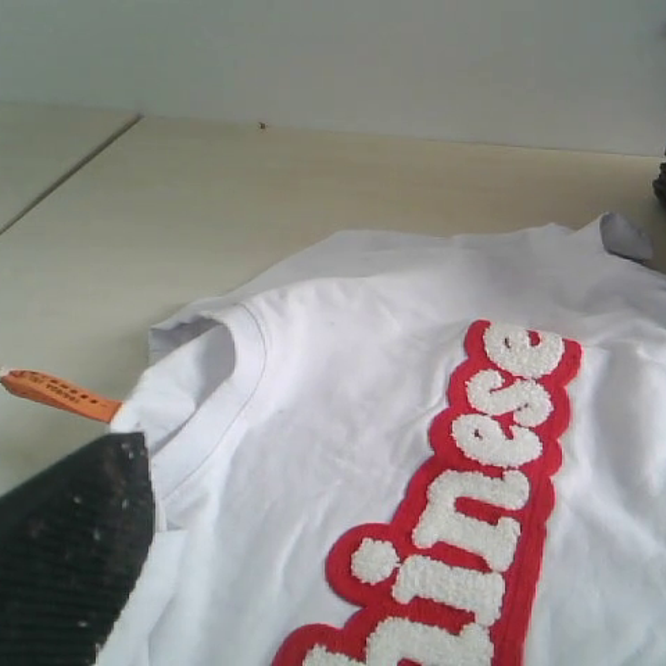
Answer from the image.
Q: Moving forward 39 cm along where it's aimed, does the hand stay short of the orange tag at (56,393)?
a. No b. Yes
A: a. No
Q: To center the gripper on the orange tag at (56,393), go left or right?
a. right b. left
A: b. left
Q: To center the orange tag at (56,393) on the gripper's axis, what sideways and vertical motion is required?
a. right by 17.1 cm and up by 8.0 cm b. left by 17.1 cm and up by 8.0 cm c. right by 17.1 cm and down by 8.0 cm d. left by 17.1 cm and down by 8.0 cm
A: d. left by 17.1 cm and down by 8.0 cm
